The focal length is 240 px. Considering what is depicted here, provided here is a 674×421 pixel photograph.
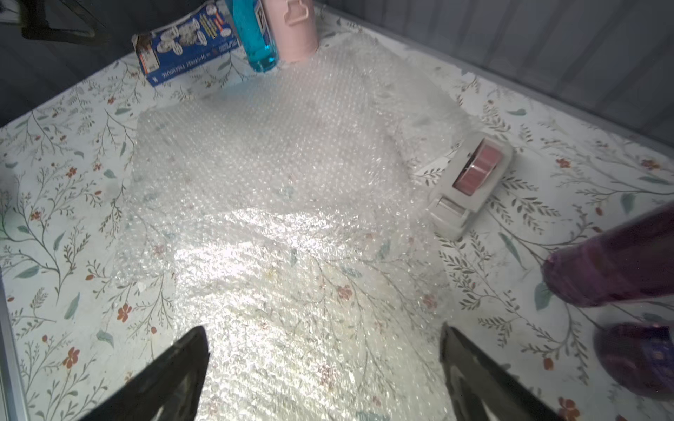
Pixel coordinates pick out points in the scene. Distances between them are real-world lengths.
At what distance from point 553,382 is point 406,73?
1.381ft

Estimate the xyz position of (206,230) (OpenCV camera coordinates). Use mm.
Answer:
(-162, 30, 319)

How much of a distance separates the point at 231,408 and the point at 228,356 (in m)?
0.04

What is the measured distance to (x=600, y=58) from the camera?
306mm

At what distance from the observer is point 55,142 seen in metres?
0.44

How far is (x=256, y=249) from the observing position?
0.30 m

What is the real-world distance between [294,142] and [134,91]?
0.38 metres

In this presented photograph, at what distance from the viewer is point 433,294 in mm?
255

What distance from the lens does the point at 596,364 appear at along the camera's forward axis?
8.42 inches

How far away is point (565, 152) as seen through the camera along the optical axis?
0.31 m

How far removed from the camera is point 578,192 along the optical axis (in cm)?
28.6

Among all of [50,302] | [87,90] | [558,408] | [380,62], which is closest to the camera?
[558,408]

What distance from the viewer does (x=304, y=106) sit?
15.99 inches

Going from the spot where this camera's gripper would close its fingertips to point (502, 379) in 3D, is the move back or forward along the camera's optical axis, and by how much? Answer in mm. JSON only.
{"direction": "back", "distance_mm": 30}

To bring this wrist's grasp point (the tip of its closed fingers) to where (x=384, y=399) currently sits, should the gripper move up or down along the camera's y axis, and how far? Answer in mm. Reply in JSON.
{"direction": "down", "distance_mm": 117}

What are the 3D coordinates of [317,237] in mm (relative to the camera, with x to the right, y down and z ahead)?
(-11, 36, 297)

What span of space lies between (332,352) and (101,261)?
325 mm

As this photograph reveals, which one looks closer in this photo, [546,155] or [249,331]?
[249,331]

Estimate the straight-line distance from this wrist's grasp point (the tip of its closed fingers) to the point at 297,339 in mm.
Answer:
177

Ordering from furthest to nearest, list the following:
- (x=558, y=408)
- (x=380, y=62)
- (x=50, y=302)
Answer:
(x=380, y=62), (x=50, y=302), (x=558, y=408)

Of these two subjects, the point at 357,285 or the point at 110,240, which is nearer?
the point at 357,285

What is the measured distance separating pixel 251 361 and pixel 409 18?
0.57m

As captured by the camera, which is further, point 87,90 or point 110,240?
point 87,90

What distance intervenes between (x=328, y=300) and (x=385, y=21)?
0.51 m

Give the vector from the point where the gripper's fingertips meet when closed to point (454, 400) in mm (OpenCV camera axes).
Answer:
(45, 14, -11)

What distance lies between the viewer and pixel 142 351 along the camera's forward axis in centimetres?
26.1

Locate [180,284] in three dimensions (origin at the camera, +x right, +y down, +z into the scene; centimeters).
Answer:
(-17.8, 8.9, 28.9)
